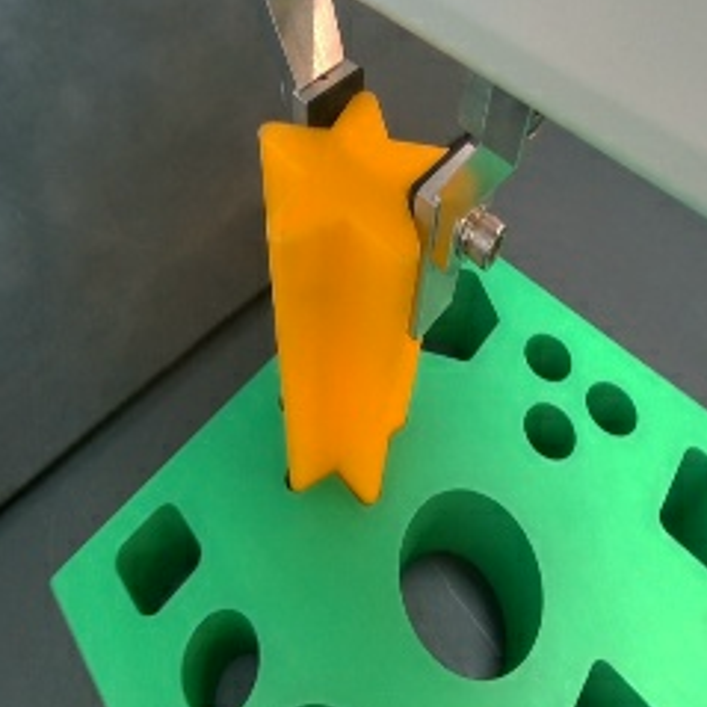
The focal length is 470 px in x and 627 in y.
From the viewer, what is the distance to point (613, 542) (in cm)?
18.0

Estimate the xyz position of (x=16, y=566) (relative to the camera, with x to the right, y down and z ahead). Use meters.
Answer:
(-0.164, 0.078, 0.219)

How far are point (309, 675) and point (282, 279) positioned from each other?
103 millimetres

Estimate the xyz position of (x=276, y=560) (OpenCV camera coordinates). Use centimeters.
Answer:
(-2.9, 5.9, 17.4)

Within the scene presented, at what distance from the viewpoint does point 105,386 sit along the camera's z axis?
250 millimetres

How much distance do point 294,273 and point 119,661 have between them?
0.396 feet

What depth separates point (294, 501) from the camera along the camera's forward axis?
0.185 meters

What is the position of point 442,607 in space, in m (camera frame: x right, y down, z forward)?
(0.040, 0.087, 0.212)

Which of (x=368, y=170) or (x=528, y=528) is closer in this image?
(x=368, y=170)

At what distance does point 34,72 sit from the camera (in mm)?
230

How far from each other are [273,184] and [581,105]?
77mm

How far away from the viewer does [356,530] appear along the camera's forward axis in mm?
180

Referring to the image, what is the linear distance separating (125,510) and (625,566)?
7.67 inches

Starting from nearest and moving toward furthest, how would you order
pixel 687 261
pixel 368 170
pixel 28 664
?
pixel 368 170, pixel 28 664, pixel 687 261

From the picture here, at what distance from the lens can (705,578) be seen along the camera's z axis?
17.5 centimetres

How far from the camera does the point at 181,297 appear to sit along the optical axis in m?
0.272

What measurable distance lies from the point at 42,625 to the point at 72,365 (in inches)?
3.75

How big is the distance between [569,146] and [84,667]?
433mm

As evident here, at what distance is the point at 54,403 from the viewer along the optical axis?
237 mm

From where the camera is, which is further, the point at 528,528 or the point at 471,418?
the point at 471,418

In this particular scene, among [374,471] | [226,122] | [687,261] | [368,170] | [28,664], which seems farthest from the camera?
[687,261]

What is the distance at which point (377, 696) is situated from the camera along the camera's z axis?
0.153 metres

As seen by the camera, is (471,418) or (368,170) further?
(471,418)
